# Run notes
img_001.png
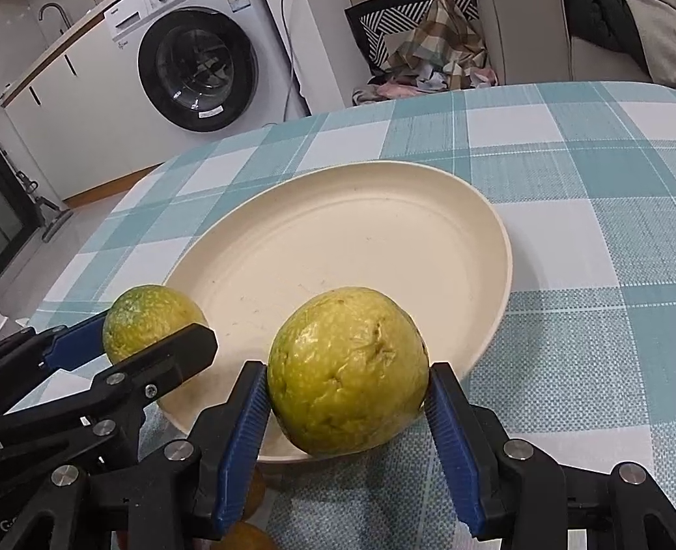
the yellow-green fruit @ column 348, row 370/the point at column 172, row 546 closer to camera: point at column 172, row 546
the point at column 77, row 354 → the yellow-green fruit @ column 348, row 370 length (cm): 14.2
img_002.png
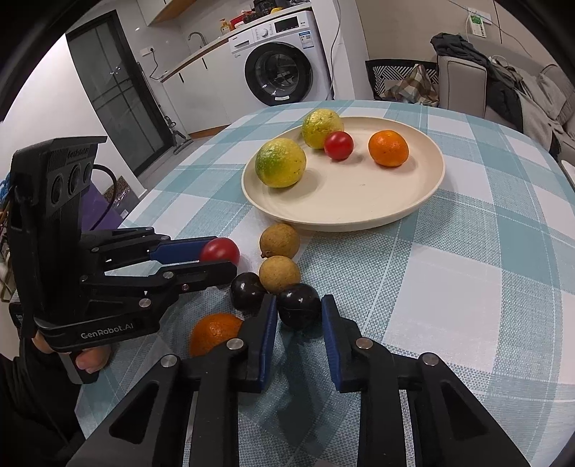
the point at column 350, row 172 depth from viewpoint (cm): 21.4
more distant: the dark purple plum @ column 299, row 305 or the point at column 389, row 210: point at column 389, row 210
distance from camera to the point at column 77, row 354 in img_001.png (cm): 15.9
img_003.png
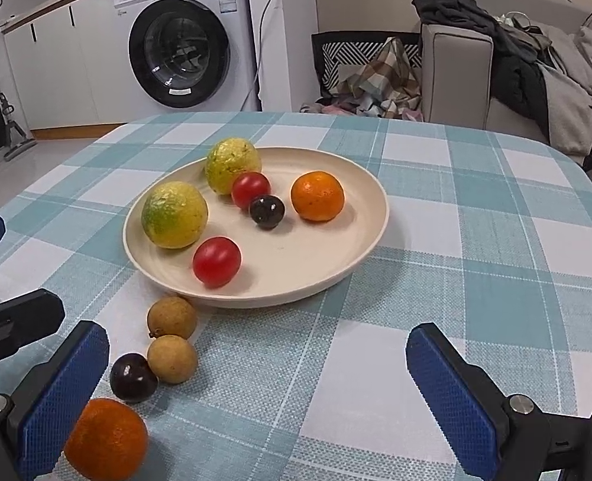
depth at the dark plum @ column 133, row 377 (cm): 15.4
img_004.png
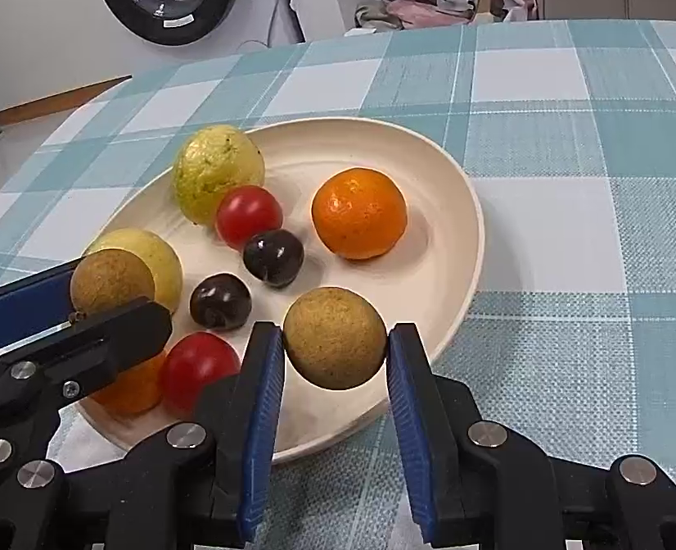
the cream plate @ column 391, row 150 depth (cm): 25.7
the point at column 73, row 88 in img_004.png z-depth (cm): 176.1
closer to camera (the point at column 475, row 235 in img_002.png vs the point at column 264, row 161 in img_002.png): point at column 475, row 235 in img_002.png
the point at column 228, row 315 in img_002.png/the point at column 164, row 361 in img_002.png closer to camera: point at column 164, row 361 in img_002.png
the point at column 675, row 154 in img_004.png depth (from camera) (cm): 22.4
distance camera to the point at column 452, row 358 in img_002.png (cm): 9.2
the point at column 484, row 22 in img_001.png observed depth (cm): 95.5
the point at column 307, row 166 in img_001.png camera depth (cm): 35.6
